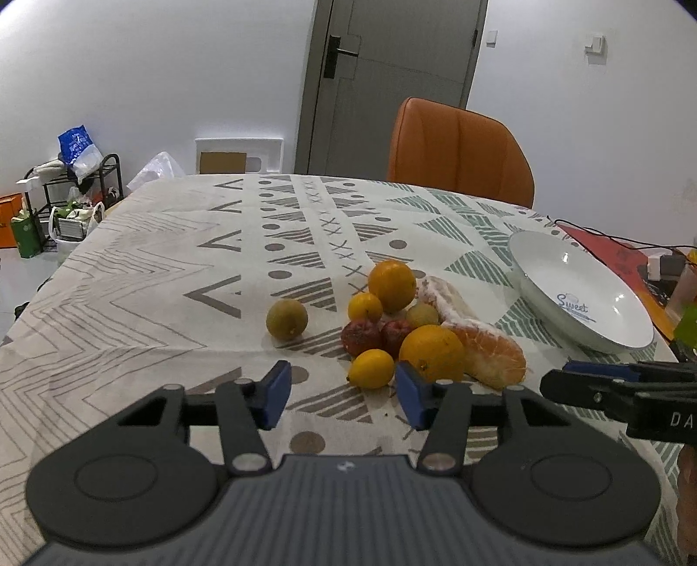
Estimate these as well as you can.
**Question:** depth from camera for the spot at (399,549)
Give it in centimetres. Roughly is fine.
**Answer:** I'd estimate 4 centimetres.

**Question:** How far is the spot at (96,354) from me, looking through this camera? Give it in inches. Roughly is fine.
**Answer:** Around 6 inches.

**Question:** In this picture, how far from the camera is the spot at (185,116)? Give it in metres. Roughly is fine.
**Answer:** I'd say 1.33 metres.

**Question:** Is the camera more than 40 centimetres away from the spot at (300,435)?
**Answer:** No

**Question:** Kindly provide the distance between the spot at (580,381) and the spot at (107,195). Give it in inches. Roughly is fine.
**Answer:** About 76 inches.

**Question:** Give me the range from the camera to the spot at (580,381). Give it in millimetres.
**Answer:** 135 millimetres, roughly.

